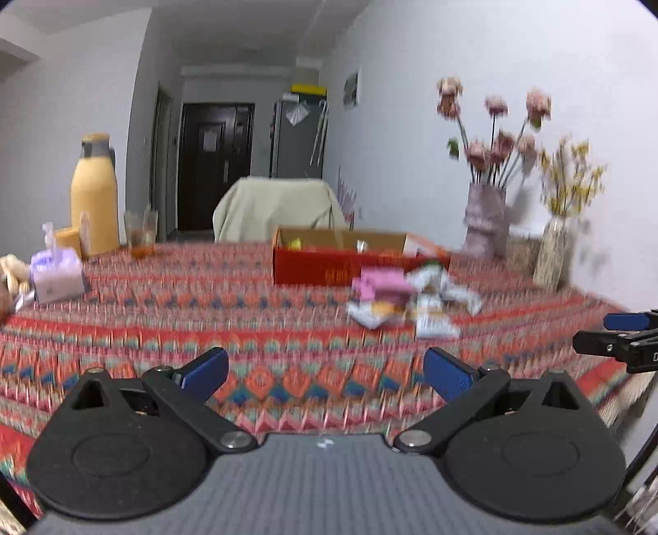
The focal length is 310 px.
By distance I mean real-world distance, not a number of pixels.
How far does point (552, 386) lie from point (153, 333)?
37.6 cm

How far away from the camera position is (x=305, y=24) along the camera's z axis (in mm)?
2482

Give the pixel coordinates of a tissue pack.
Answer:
(58, 274)

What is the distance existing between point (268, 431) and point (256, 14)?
3547mm

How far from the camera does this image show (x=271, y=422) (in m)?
0.220

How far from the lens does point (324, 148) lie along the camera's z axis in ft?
10.198

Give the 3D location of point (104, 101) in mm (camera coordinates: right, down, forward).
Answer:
(-2030, -1580, 1913)

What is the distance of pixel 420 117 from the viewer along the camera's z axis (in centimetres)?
136.9

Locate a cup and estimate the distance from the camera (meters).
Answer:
(141,236), 0.592 meters

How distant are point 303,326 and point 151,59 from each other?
339.6 centimetres

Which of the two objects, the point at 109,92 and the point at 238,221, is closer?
the point at 238,221

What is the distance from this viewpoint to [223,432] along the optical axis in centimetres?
6.1

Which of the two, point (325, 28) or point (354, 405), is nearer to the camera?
point (354, 405)

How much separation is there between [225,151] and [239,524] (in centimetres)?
502.0

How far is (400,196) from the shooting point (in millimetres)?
1641

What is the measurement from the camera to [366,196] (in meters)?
2.106

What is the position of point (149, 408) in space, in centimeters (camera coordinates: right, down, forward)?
(-5.6, 4.2, 7.9)

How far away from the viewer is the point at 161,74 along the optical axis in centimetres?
263.2

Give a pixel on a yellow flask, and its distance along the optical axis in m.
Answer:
(93, 194), 0.557 m

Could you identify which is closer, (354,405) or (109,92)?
(354,405)
